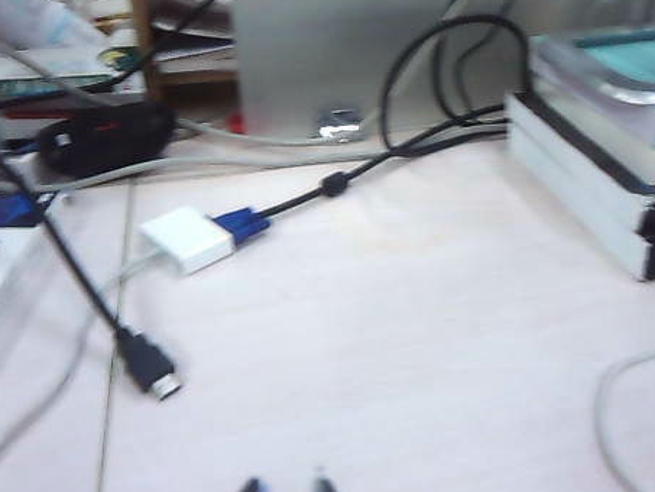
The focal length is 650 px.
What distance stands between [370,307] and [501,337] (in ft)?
0.26

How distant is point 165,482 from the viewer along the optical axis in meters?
0.30

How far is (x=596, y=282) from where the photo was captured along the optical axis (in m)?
0.41

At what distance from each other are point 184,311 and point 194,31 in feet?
1.04

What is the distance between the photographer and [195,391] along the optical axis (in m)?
0.35

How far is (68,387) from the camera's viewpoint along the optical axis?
35.4 centimetres

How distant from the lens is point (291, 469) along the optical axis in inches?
11.95

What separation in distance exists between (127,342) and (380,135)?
285 mm

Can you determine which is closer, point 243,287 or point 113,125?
point 243,287

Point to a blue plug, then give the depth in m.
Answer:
(242, 226), 0.460 m

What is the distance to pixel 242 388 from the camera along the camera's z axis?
34.7 cm

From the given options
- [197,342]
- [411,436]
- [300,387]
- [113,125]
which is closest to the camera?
[411,436]

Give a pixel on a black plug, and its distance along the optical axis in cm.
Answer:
(152, 371), 34.5 cm

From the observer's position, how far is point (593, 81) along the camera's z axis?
441 mm

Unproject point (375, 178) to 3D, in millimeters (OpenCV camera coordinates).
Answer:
(40, -56, 543)

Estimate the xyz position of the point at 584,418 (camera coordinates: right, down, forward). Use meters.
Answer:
(0.127, 0.085, 0.321)

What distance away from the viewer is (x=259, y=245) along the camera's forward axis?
463 mm

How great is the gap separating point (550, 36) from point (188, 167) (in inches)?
12.47

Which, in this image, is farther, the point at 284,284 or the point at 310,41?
the point at 310,41
